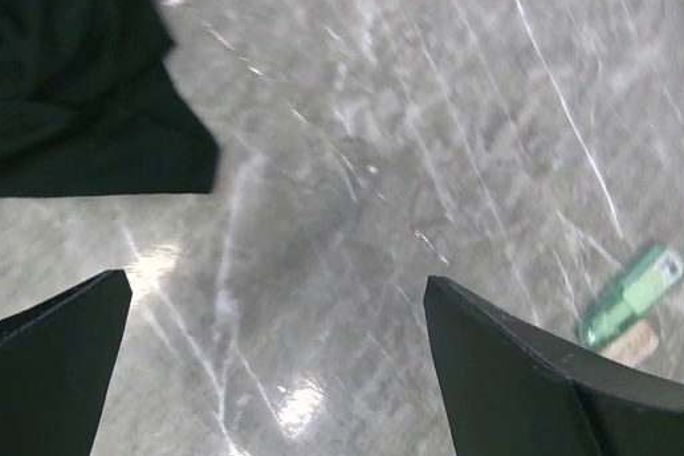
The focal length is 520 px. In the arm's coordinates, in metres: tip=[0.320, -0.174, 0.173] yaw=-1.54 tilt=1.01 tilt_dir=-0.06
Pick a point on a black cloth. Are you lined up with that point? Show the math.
Black cloth: at (23, 41)
Where the gripper would land if it went straight down: (252, 285)
Gap right in the image ≈ -0.122 m
Gap up in the image ≈ 0.124 m
Image right, in the arm's axes = (cos(yaw), sin(yaw)) = (cos(-1.54), sin(-1.54)) = (0.031, -1.000)
Image up, in the arm's axes = (-sin(yaw), cos(yaw)) = (1.000, 0.031)
Move = gap right × image right + gap up × image up = -0.122 × (0.031, -1.000) + 0.124 × (1.000, 0.031) = (0.120, 0.126) m
Target = tip + move = (0.320, -0.174) + (0.120, 0.126) = (0.440, -0.048) m
Length of the move = √(0.120² + 0.126²) = 0.174 m
Lined up (within 0.02 m)? 0.174 ≥ 0.02, so no
